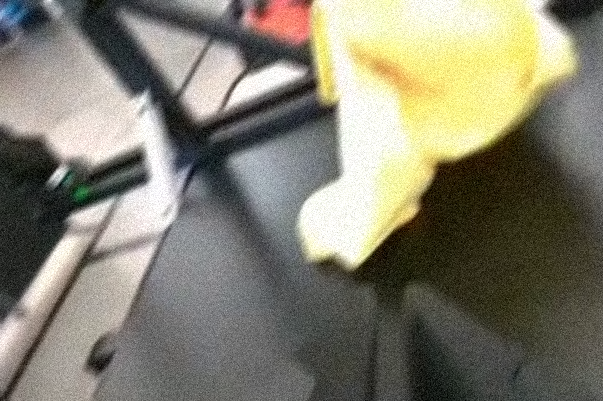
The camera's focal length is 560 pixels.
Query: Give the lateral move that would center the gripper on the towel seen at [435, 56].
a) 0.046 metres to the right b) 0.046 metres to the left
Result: a
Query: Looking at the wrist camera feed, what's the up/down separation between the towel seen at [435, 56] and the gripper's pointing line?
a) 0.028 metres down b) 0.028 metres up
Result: b
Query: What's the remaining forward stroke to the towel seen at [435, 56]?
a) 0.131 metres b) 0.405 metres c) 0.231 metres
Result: c
